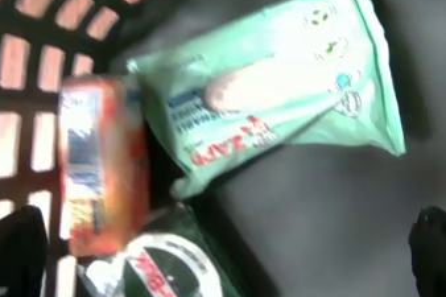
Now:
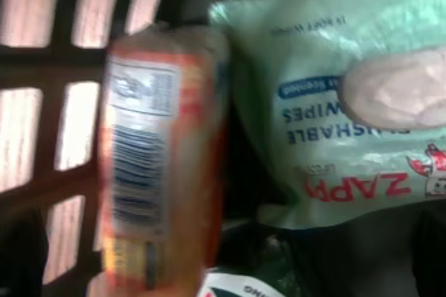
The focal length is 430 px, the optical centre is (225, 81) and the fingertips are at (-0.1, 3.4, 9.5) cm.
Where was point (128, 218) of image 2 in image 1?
[80, 186]
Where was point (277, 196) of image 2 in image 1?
[177, 171]
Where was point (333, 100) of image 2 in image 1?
[198, 102]
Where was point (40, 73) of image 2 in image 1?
[20, 105]
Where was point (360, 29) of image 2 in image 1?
[211, 61]
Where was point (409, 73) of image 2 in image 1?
[238, 79]
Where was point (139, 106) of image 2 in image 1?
[79, 113]
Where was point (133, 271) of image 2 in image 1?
[86, 223]
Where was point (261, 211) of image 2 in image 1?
[171, 187]
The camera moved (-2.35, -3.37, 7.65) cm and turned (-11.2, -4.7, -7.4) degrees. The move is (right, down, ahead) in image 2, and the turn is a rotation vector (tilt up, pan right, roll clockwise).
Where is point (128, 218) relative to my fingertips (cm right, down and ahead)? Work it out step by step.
In image 1: (80, 186)
Lens distortion: small
Without the rotation = (80, 186) rotated by (11.2, 4.7, 7.4) degrees = (115, 82)
Shift in y = 82 - 218 = -136 px
Pixels from centre = 82 - 81 = 1 px
Depth = (focal length · move down - pixels from centre · move ahead) / shift = (430 · (-3.37) - 1 · 7.65) / (-136) = (-1449.1 - 7.65) / (-136) = -1456.75 / (-136) = 10.7 cm
Right of the camera = (x - centre x) · depth / focal length = (128 - 225) · 10.7 / 430 = -2.4 cm
Down from the camera = (y - centre y) · depth / focal length = (218 - 81) · 10.7 / 430 = 3.4 cm
Offset = (right, down, depth) - fingertips = (-2.4, 3.4, 10.7) - (-0.1, 3.4, 9.5) = (-2.3, 0.0, 1.2) cm
Is that point where the fingertips would close? maybe
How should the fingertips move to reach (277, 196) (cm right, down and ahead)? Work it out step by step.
In image 1: (177, 171)
Lens distortion: small
Without the rotation = (177, 171) rotated by (11.2, 4.7, 7.4) degrees = (208, 81)
Shift in y = 81 - 196 = -115 px
Pixels from centre = 81 - 81 = 0 px
Depth = (focal length · move down - pixels from centre · move ahead) / shift = (430 · (-3.37) - 0 · 7.65) / (-115) = (-1449.1 - 0) / (-115) = -1449.1 / (-115) = 12.6 cm
Right of the camera = (x - centre x) · depth / focal length = (277 - 225) · 12.6 / 430 = 1.5 cm
Down from the camera = (y - centre y) · depth / focal length = (196 - 81) · 12.6 / 430 = 3.4 cm
Offset = (right, down, depth) - fingertips = (1.5, 3.4, 12.6) - (-0.1, 3.4, 9.5) = (1.6, 0.0, 3.1) cm
Is that point where the fingertips would close? no
